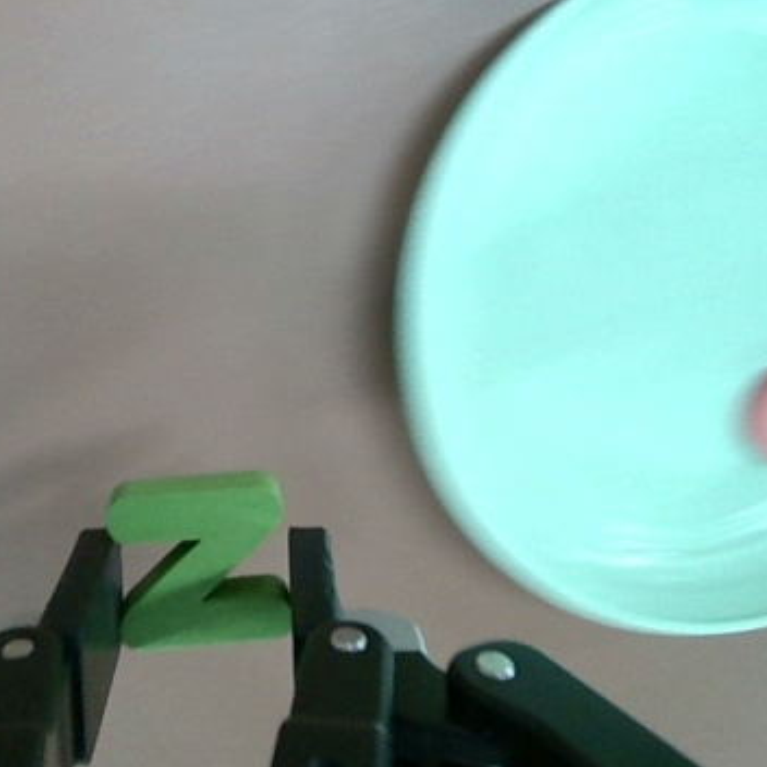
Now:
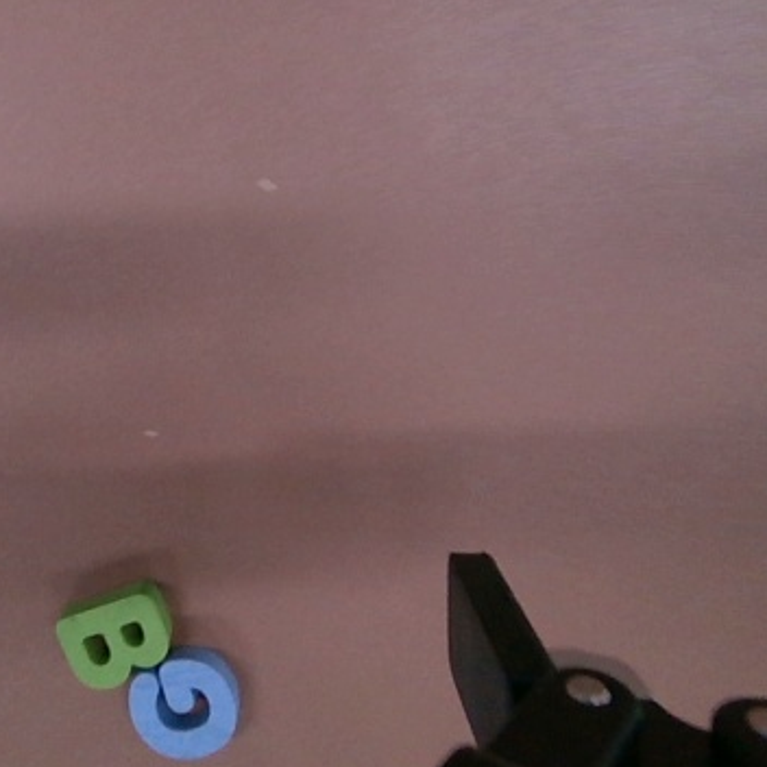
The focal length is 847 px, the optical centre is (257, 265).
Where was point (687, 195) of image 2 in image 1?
[53, 335]
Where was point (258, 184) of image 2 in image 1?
out of view
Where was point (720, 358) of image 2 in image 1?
[150, 462]
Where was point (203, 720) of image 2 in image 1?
out of view
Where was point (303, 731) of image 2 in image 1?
out of view
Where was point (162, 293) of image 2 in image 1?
out of view
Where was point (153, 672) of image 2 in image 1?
out of view
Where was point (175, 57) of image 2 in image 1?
out of view
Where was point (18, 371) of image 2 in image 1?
out of view
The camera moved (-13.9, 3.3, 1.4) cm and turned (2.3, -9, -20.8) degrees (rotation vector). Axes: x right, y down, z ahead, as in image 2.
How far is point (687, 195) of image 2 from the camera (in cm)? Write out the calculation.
Same point in image 1: (53, 335)
Lens distortion: small
With the camera's turn undone = (53, 335) rotated by (-2.3, 9, 20.8) degrees = (169, 315)
Shift in x = 169 - 687 = -518 px
Pixels from centre = 169 - 257 = -88 px
Depth = (focal length × move right - pixels from centre × move ahead) / shift = (847 × (-13.9) - (-88) × 1.4) / (-518) = (-11773.3 - (-123.2)) / (-518) = -11650.1 / (-518) = 22.5 cm
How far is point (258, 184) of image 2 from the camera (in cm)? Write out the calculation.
Same point in image 1: out of view, so can't triangulate
Depth by eye ≈ 23.2 cm
